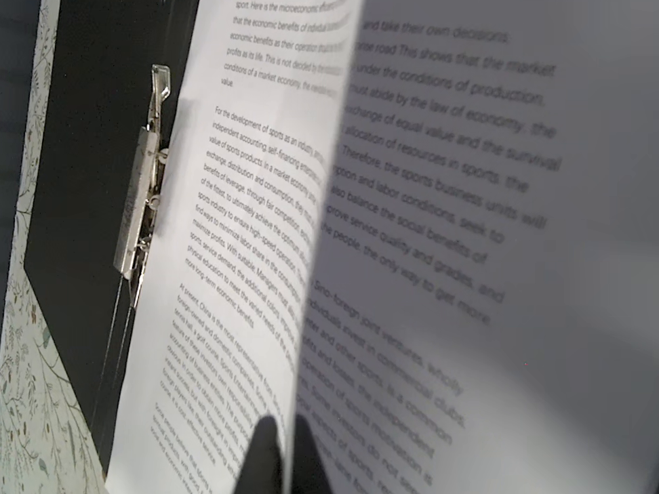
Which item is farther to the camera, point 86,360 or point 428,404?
point 86,360

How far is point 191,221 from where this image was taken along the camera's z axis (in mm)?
215

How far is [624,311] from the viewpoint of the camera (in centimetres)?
10.2

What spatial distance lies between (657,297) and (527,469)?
0.152ft

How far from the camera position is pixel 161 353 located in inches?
9.31

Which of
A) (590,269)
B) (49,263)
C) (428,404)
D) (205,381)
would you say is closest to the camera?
(590,269)

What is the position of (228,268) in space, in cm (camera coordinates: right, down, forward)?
(-4.4, 0.8, 19.6)

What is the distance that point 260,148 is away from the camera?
0.18 metres

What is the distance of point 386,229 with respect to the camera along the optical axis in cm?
14.1

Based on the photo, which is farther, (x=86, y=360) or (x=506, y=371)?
(x=86, y=360)

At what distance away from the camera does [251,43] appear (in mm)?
182

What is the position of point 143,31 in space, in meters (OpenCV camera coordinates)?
(-0.115, -0.124, 0.256)

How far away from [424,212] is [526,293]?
3.2cm

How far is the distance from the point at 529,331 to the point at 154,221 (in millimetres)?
189

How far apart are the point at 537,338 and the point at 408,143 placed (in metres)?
0.06

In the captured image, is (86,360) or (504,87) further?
(86,360)

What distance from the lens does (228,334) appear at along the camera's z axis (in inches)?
7.77

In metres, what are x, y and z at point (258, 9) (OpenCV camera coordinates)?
(-0.030, -0.094, 0.178)

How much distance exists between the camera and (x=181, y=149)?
0.22 meters

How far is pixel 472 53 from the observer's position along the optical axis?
12.0 cm

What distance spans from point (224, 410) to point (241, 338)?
1.22 inches

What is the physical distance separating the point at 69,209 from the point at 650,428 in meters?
0.37

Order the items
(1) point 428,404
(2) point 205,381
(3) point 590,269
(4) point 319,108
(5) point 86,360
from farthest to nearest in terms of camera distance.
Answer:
(5) point 86,360
(2) point 205,381
(4) point 319,108
(1) point 428,404
(3) point 590,269
